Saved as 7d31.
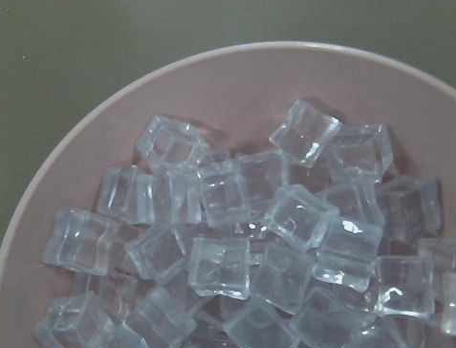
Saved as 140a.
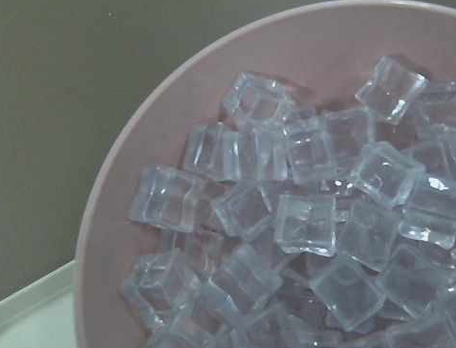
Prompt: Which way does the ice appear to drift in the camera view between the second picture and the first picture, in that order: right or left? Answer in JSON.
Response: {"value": "left"}

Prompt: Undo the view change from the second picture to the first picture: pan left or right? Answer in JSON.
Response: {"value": "left"}

